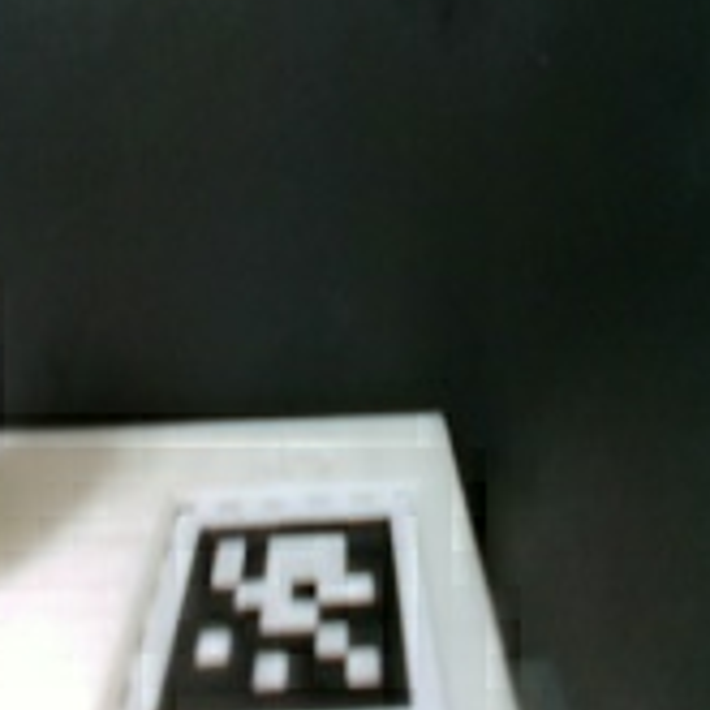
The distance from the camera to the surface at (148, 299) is 3.5 inches.
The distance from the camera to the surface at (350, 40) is 3.3 inches.
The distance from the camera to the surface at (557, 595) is 3.9 inches.
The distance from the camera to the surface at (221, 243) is 3.5 inches.
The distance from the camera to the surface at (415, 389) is 3.7 inches.
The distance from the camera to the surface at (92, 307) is 3.5 inches.
